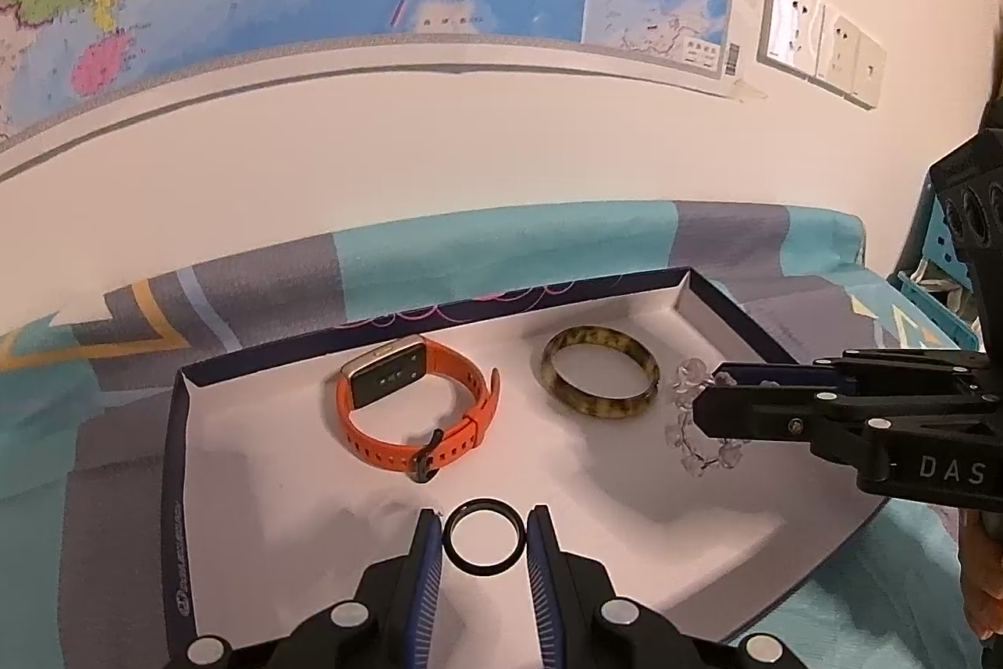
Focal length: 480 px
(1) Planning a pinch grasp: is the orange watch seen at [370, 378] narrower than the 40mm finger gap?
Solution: Nope.
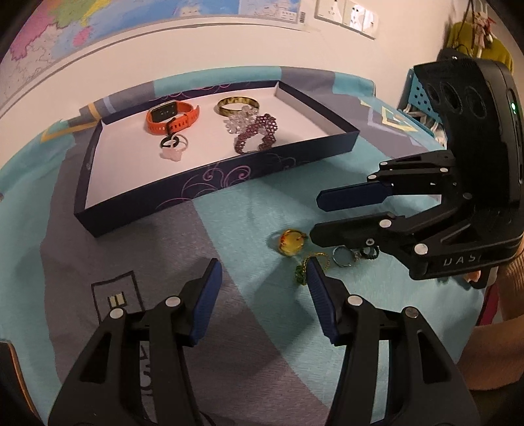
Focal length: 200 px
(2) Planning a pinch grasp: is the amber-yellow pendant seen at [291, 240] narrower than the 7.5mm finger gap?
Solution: Nope.
